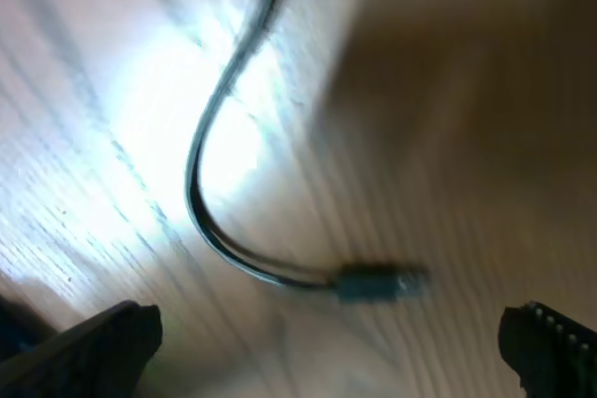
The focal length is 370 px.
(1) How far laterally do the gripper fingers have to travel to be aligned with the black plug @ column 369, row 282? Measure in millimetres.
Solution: 18 mm right
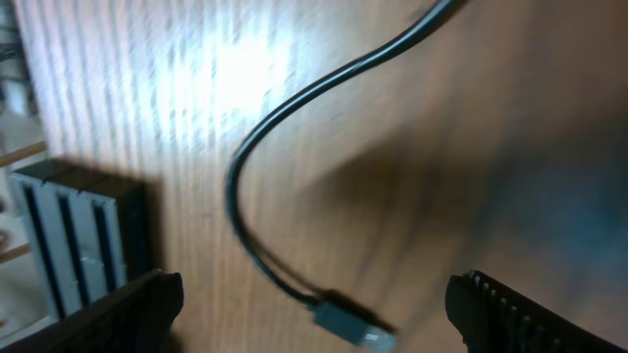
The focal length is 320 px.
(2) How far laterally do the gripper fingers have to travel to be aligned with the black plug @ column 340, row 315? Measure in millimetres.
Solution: 13 mm right
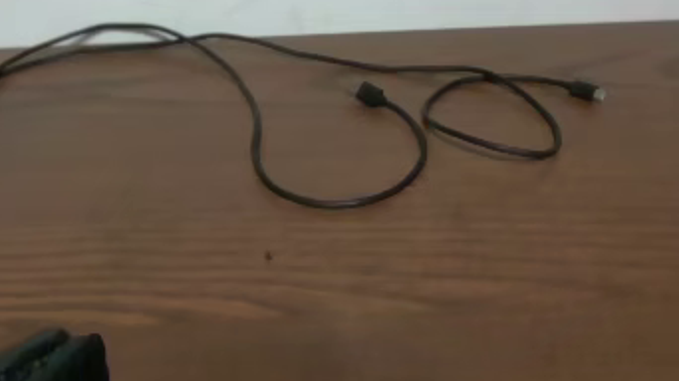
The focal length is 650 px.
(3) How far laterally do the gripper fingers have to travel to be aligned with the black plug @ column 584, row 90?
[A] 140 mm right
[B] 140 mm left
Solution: A
